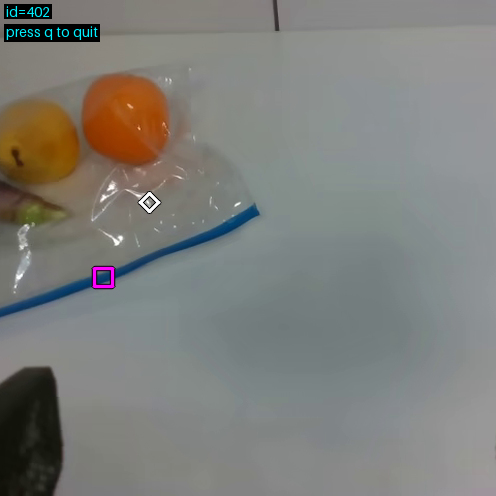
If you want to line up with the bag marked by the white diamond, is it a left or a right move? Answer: Left
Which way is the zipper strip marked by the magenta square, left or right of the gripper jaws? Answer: Left
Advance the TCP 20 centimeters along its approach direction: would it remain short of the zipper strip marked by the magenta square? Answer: Yes
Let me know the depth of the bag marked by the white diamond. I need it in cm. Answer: Roughly 51.4 centimeters
